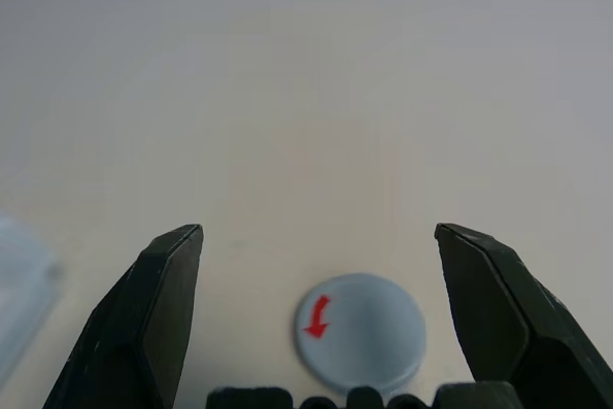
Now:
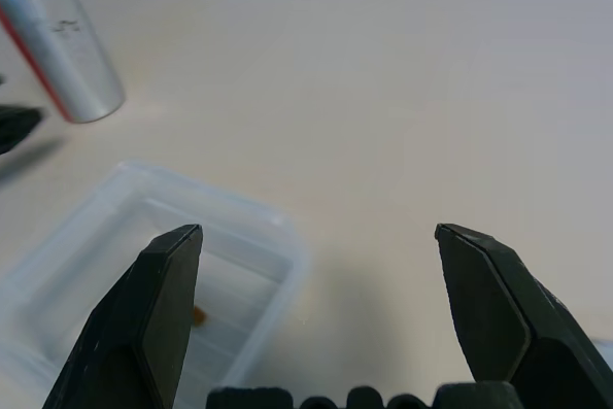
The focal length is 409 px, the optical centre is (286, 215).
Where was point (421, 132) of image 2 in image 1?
[189, 119]
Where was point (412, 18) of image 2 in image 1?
[190, 21]
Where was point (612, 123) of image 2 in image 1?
[352, 85]
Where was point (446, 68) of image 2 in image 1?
[217, 60]
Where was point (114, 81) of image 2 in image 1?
out of view
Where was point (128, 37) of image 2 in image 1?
out of view
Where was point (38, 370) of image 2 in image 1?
out of view
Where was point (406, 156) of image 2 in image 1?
[172, 142]
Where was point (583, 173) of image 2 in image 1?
[327, 129]
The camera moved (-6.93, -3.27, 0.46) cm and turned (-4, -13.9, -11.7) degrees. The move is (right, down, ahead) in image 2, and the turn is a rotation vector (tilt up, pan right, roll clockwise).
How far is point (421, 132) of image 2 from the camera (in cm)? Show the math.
In image 1: (189, 119)
Lens distortion: small
Without the rotation = (189, 119) rotated by (4, 13.9, 11.7) degrees = (313, 83)
Shift in x = 313 − 421 = -108 px
Pixels from centre = 313 − 286 = 27 px
Depth = (focal length × move right − pixels from centre × move ahead) / shift = (409 × (-6.93) − 27 × 0.46) / (-108) = (-2834.37 − 12.42) / (-108) = -2846.79 / (-108) = 26.4 cm
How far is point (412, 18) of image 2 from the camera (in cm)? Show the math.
In image 1: (190, 21)
Lens distortion: small
Without the rotation = (190, 21) rotated by (4, 13.9, 11.7) degrees = (333, -18)
Shift in x = 333 − 412 = -79 px
Pixels from centre = 333 − 286 = 47 px
Depth = (focal length × move right − pixels from centre × move ahead) / shift = (409 × (-6.93) − 47 × 0.46) / (-79) = (-2834.37 − 21.62) / (-79) = -2855.99 / (-79) = 36.2 cm
